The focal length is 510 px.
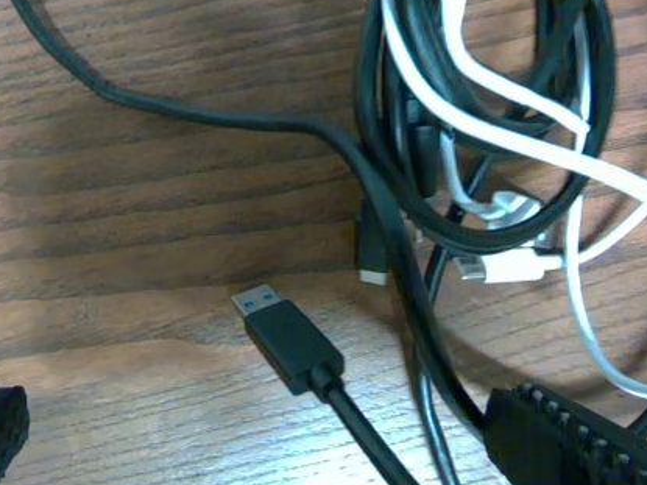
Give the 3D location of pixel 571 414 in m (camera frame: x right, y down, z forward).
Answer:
(0.039, 0.027, 0.086)

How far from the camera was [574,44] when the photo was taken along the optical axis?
15.3 cm

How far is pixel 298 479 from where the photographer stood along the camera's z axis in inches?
5.97

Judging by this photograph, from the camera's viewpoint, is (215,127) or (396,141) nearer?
(396,141)

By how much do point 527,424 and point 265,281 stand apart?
0.084 meters

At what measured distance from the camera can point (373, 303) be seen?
6.14 inches

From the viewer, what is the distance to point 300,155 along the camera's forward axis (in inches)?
6.13

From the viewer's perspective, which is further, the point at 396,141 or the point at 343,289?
the point at 343,289

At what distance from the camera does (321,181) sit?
0.512 ft

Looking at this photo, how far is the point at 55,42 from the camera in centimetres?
14.7

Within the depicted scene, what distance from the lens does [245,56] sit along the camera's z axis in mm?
155

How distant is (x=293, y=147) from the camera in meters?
0.155

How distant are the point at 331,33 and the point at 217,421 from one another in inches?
4.89

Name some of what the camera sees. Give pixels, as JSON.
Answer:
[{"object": "white cable", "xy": [516, 265]}]

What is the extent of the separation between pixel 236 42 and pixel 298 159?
0.042m

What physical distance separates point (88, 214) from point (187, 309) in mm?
43

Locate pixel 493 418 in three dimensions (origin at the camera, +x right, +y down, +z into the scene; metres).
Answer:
(0.032, 0.034, 0.102)

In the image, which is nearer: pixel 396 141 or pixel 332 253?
pixel 396 141
